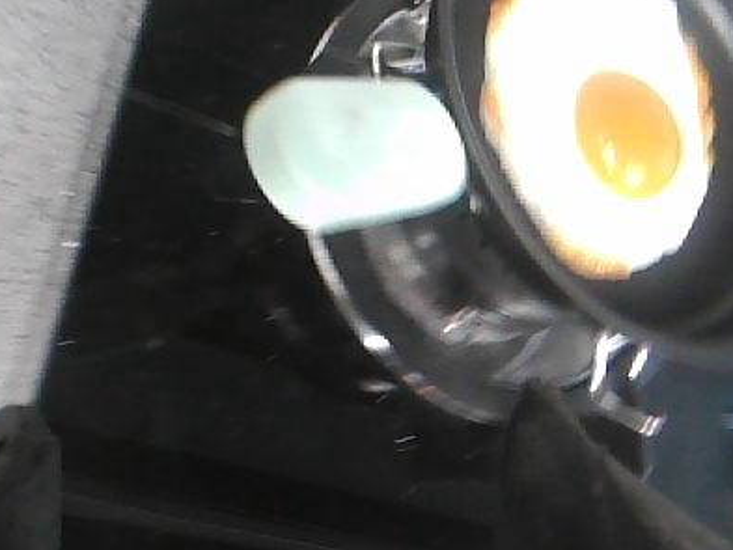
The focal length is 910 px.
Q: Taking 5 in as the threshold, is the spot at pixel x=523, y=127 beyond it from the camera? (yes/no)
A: Yes
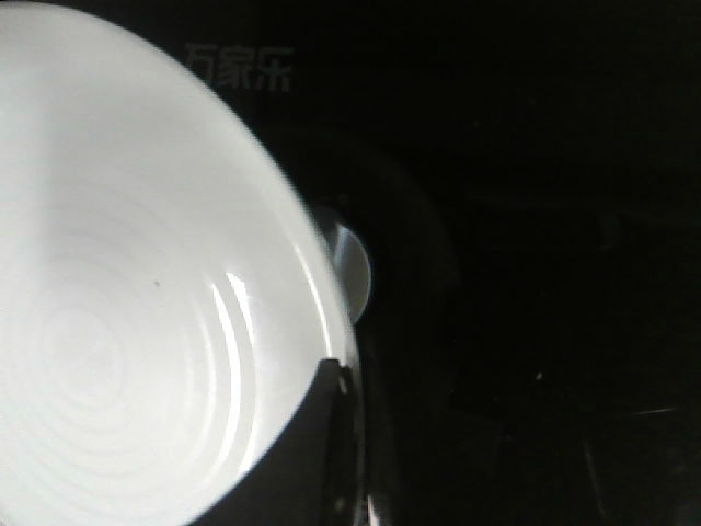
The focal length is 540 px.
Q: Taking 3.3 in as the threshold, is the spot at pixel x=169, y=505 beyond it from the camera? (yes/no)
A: Yes
